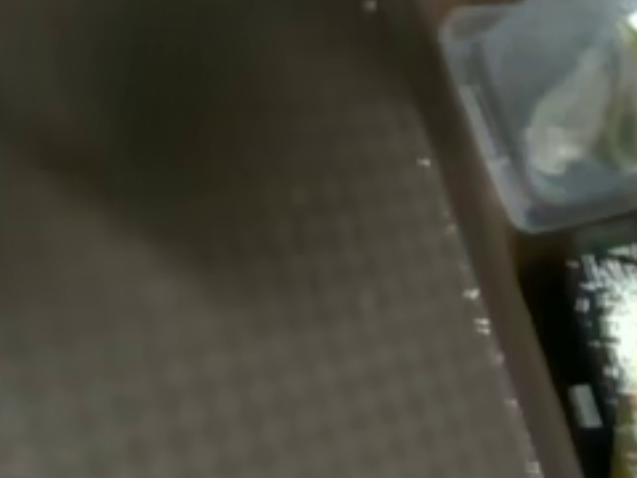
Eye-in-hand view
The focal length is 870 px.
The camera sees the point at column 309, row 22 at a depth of 46.4 centimeters.
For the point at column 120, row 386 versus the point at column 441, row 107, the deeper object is the point at column 441, row 107.
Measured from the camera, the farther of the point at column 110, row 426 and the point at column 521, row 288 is the point at column 521, row 288.
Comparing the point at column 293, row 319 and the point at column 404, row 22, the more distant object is the point at column 404, row 22.
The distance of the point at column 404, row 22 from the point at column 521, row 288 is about 16.3 centimeters.
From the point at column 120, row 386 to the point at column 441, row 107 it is 24.6 centimeters.
